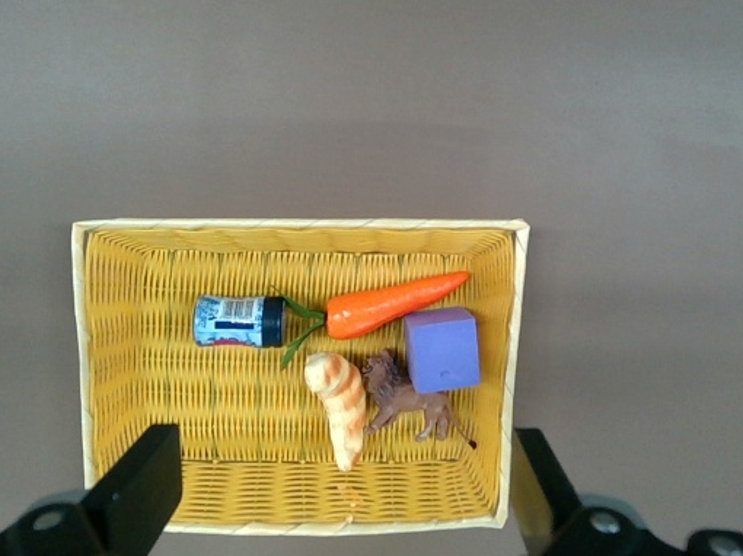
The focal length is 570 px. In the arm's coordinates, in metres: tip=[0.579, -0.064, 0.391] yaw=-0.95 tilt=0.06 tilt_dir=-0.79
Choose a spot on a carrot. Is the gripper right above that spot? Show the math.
Carrot: at (354, 313)
Where the gripper would land: (352, 255)
Error right in the picture ≈ 0.001 m
Error up in the picture ≈ -0.049 m
Picture right, in the arm's axes = (cos(yaw), sin(yaw)) = (cos(-0.95), sin(-0.95)) = (0.582, -0.813)
Picture up, in the arm's axes = (-sin(yaw), cos(yaw)) = (0.813, 0.582)
Move = error right × picture right + error up × picture up = 0.001 × (0.582, -0.813) + (-0.049) × (0.813, 0.582) = (-0.039, -0.029) m
Target = tip + move = (0.579, -0.064) + (-0.039, -0.029) = (0.540, -0.093) m
Distance to move = √((-0.039)² + (-0.029)²) = 0.049 m
Lined up (within 0.02 m)? 0.049 ≥ 0.02, so no
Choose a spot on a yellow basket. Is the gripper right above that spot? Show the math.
Yellow basket: at (261, 473)
Where the gripper would land: (352, 255)
Error right in the picture ≈ -0.095 m
Error up in the picture ≈ -0.216 m
Picture right, in the arm's axes = (cos(yaw), sin(yaw)) = (cos(-0.95), sin(-0.95)) = (0.582, -0.813)
Picture up, in the arm's axes = (-sin(yaw), cos(yaw)) = (0.813, 0.582)
Move = error right × picture right + error up × picture up = -0.095 × (0.582, -0.813) + (-0.216) × (0.813, 0.582) = (-0.231, -0.048) m
Target = tip + move = (0.579, -0.064) + (-0.231, -0.048) = (0.348, -0.112) m
Distance to move = √((-0.231)² + (-0.048)²) = 0.236 m
Lined up (within 0.02 m)? 0.236 ≥ 0.02, so no
